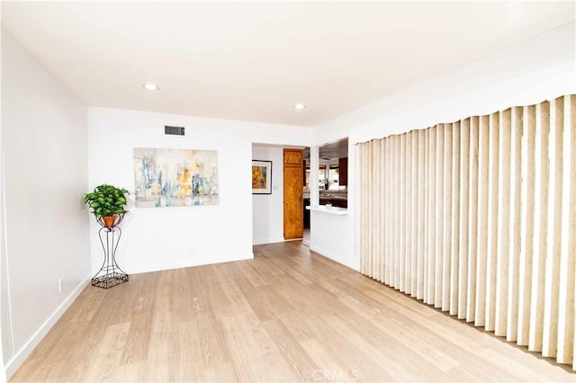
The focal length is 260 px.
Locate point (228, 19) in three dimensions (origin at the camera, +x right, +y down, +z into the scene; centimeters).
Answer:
(-40, -116, 175)

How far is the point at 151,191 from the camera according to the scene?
3.95m

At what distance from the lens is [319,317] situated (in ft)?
8.32

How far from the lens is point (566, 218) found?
5.96ft

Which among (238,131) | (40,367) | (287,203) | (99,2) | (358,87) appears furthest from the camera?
(287,203)

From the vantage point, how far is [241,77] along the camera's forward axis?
268 centimetres

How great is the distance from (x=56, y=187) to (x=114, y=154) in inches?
50.1

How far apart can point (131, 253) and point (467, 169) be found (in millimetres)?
4429

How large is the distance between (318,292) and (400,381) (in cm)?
147

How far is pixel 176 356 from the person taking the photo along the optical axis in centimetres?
198

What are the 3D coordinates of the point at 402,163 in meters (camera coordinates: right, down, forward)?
(1.39, -0.34, 3.13)

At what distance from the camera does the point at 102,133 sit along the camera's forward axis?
12.1 feet

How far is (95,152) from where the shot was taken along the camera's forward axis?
3664mm

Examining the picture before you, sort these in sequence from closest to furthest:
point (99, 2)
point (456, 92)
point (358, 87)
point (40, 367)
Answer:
1. point (99, 2)
2. point (40, 367)
3. point (456, 92)
4. point (358, 87)

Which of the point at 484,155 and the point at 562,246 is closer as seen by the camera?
the point at 562,246

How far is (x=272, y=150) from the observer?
5.99m

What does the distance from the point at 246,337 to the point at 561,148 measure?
9.13 ft

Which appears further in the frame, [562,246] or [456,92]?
[456,92]

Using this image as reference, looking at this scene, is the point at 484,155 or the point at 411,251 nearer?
the point at 484,155

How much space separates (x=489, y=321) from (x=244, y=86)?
3306 millimetres

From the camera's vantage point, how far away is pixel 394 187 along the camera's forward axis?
3.28 metres

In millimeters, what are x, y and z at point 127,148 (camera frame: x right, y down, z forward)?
(-2371, -631, 3824)

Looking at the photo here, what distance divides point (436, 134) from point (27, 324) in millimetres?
4016
